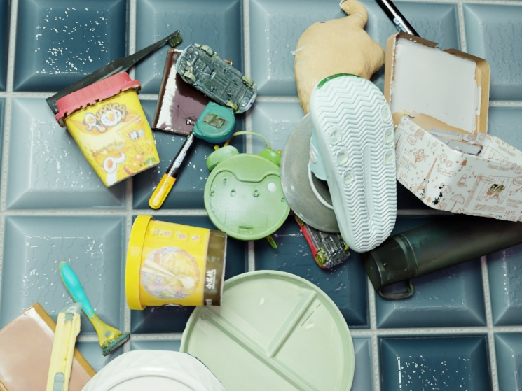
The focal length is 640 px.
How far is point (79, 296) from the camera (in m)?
0.818
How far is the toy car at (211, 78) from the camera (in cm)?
89.3
